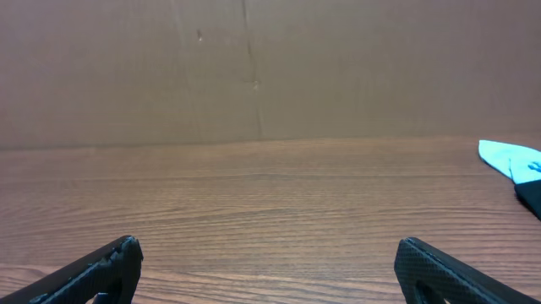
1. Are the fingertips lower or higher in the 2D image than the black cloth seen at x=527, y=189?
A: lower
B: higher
A
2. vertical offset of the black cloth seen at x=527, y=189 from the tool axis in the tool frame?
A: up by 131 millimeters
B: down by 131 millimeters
B
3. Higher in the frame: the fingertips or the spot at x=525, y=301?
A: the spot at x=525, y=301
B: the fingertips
B
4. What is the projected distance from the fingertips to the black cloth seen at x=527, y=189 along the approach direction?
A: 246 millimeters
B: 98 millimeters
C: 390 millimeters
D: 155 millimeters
A
